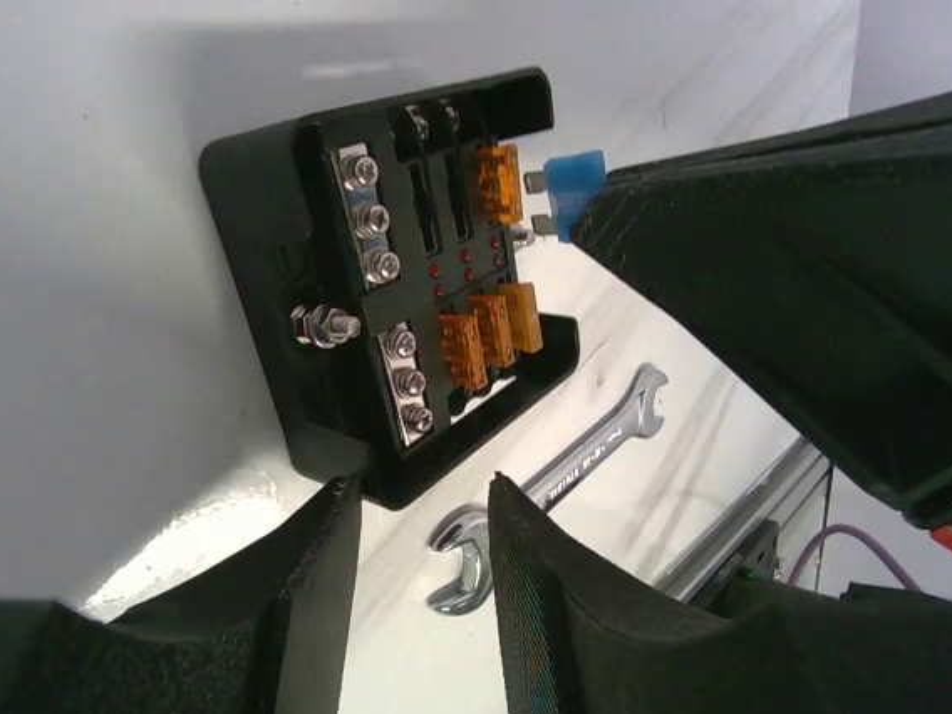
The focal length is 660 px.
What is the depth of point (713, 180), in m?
0.11
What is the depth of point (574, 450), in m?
0.27
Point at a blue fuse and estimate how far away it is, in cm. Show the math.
Location: (570, 180)
Edge pixels: (561, 156), (573, 222)
Apparent size = √((573 - 561)² + (222 - 156)²) = 67 px
True size ≈ 1.4 cm
Distance = focal length × true size / apparent size = 660 × 1.4 / 67 = 13.8 cm
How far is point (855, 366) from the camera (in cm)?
11.6
